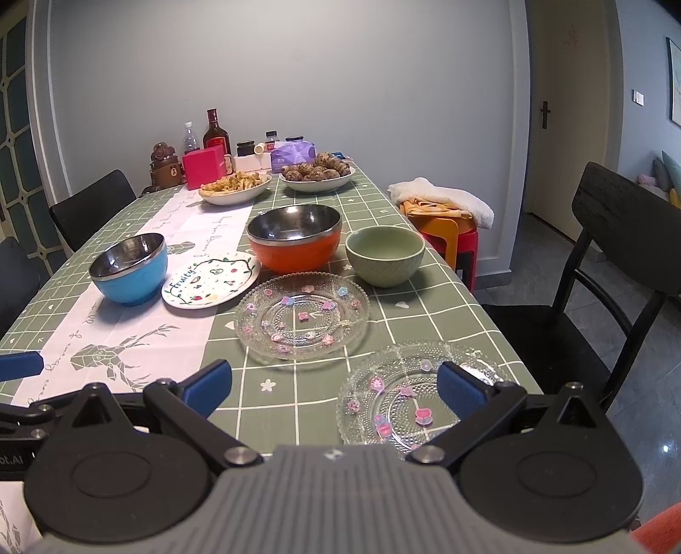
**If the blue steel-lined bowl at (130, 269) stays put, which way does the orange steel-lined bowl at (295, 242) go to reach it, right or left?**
Left

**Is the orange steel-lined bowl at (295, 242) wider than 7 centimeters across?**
Yes

